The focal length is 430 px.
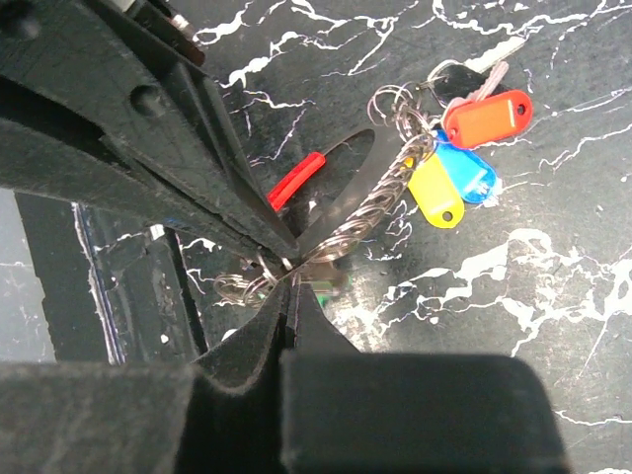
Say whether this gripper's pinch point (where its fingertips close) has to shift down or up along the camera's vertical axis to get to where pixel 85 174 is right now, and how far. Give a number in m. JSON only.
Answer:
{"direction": "up", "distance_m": 0.036}

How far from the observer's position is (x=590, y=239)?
0.220m

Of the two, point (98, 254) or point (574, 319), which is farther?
point (98, 254)

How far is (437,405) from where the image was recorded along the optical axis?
0.031 m

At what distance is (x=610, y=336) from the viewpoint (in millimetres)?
217

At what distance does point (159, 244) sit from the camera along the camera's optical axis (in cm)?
29.6

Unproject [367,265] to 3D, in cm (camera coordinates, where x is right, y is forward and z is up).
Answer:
(3.0, 25.2, -1.7)

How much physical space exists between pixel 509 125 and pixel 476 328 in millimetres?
109

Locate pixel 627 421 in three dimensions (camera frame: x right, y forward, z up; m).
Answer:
(0.158, 0.215, -0.093)

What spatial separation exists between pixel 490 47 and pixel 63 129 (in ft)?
0.714

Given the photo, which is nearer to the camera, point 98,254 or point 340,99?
point 340,99

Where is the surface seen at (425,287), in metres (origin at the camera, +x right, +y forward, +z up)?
(0.062, 0.243, -0.029)

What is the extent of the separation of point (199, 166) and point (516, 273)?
0.590 feet

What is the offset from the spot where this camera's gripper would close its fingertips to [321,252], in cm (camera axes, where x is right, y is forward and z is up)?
(1.1, 2.1, 1.3)

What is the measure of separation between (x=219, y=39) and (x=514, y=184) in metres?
0.204

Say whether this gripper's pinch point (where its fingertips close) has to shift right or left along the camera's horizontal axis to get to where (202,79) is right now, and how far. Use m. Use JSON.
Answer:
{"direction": "left", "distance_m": 0.035}

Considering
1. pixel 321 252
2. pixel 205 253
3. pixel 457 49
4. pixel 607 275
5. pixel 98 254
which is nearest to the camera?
pixel 321 252

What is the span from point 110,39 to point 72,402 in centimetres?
8.9

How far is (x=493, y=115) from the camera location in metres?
0.220

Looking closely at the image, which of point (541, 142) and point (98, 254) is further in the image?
point (98, 254)

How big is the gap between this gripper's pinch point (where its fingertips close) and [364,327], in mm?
115

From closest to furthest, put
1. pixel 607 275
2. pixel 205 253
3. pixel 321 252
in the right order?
pixel 321 252 → pixel 607 275 → pixel 205 253

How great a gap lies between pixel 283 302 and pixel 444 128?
154 mm

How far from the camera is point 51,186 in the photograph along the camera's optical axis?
113 millimetres

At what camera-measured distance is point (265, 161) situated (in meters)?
0.271

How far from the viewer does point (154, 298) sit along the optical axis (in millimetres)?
296

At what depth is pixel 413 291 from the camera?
0.803 feet
